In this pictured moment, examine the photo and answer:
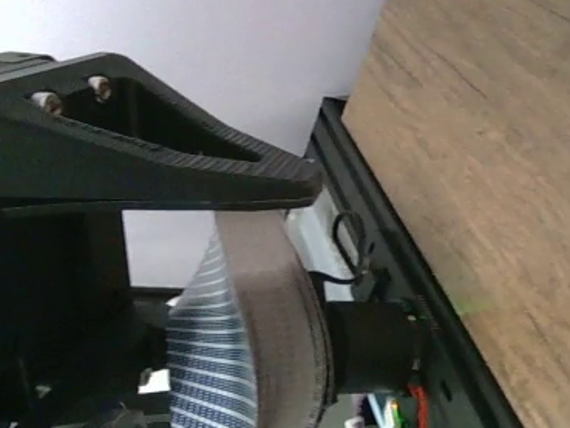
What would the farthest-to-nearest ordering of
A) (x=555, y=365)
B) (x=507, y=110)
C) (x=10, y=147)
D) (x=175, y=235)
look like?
(x=175, y=235)
(x=507, y=110)
(x=555, y=365)
(x=10, y=147)

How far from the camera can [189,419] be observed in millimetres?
143

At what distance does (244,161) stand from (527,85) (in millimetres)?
253

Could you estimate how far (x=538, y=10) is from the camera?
33.4 centimetres

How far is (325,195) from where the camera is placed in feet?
1.99

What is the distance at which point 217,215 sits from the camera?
0.14 m

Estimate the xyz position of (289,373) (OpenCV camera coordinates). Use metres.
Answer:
(0.001, 0.030, 0.115)

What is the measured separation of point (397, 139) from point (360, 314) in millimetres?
159

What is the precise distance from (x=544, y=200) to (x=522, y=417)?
12.1 cm

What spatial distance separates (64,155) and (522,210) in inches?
10.64

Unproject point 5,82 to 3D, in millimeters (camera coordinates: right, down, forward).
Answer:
(-61, -29, 141)

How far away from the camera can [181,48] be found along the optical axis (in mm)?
572

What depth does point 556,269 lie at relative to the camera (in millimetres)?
302

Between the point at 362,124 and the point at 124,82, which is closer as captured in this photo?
the point at 124,82

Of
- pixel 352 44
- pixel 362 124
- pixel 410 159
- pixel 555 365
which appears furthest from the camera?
pixel 352 44

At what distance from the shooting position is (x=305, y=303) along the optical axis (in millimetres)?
116

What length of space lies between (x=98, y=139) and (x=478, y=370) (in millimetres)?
292

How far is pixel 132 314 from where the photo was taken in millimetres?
201

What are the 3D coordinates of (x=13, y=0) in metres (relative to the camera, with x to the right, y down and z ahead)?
(-0.217, -0.172, 0.520)

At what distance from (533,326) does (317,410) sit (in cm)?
23.3

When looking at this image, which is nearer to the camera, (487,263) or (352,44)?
(487,263)

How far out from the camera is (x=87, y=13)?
1.761 feet
